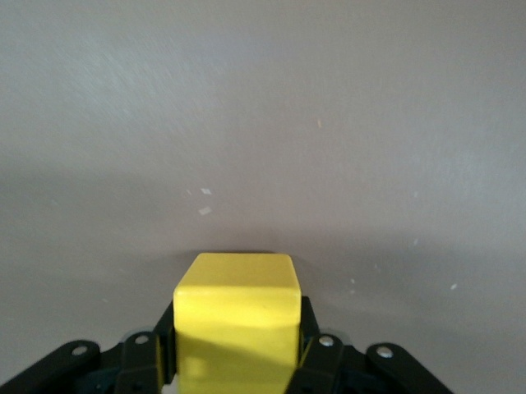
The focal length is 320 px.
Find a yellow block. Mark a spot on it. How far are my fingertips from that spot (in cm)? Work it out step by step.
Where the fingertips would meet: pixel (244, 313), depth ≈ 16.4 cm
Yellow block: pixel (238, 300), depth ≈ 12.4 cm
Forward = object depth - fingertip depth = 12.4 - 16.4 = -4.0 cm
Right of the fingertips ≈ 0.1 cm
Down from the fingertips ≈ -2.0 cm
Total distance = √(forward² + right² + down²) = √((-4.0)² + 0.1² + (-2.0)²) = 4.5 cm
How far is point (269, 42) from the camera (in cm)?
16.6
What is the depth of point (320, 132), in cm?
17.1
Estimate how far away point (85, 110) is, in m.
0.17
